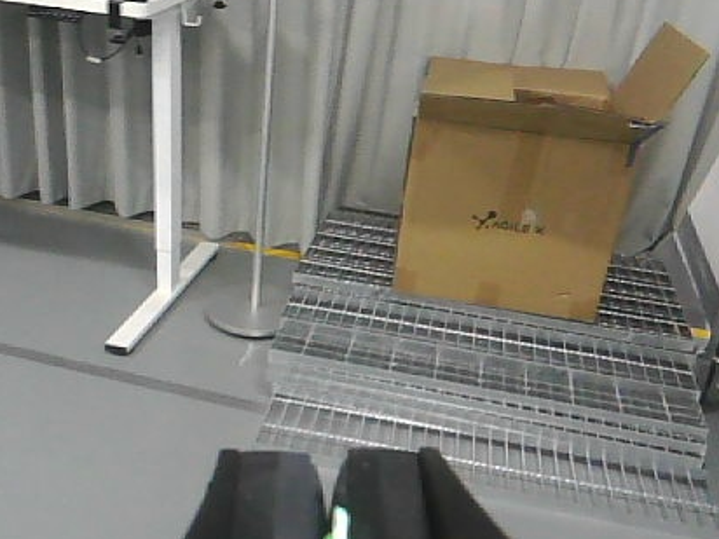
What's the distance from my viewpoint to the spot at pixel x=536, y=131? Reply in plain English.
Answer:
Approximately 1.87 meters.
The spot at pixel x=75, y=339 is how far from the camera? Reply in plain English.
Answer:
It's roughly 2.13 meters from the lens.
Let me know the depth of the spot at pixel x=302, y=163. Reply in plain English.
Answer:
The camera is 2.55 meters from the spot at pixel x=302, y=163.
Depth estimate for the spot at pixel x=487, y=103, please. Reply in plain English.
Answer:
Somewhere near 1.80 meters.
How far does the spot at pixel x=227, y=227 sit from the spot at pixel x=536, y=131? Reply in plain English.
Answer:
1.17 meters
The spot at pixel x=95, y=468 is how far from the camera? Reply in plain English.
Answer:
It's 1.72 meters away.
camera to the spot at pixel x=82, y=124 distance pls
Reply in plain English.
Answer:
I'd say 2.65 meters.
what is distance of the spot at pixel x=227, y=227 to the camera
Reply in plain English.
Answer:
2.71 meters or so.
